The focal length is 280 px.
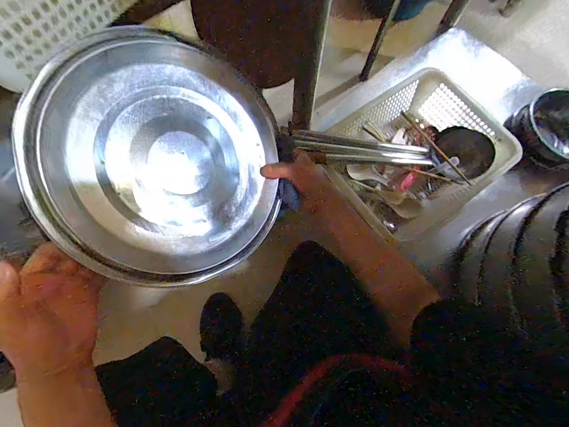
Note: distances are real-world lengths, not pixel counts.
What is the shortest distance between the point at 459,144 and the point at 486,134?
67 mm

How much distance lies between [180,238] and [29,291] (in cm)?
14.2

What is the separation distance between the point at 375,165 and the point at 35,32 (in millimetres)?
676

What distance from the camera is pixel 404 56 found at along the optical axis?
0.810 m

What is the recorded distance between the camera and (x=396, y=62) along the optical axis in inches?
31.72

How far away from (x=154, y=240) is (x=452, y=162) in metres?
0.630

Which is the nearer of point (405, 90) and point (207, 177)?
point (207, 177)

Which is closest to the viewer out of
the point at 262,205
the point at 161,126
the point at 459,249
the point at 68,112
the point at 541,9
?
the point at 68,112

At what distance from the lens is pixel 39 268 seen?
26.5 centimetres

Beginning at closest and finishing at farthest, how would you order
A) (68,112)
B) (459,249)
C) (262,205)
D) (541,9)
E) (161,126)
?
(68,112), (161,126), (262,205), (459,249), (541,9)

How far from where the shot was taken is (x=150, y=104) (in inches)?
12.68

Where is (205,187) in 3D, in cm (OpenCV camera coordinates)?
(-10.1, -3.4, 36.3)

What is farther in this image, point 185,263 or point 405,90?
point 405,90

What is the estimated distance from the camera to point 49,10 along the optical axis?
427mm

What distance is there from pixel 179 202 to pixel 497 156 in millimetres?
676

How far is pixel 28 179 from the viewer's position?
258mm

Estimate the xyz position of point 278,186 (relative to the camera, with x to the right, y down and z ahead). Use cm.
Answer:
(-0.8, -3.9, 40.6)

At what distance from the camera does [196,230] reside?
0.352 metres

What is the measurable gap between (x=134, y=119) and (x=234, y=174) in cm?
13.0

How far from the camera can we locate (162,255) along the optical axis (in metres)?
0.326

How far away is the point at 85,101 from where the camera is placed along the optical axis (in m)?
0.285

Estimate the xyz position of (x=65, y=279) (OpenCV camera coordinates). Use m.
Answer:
(-0.220, 0.066, 0.282)

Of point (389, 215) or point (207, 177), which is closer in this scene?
point (207, 177)
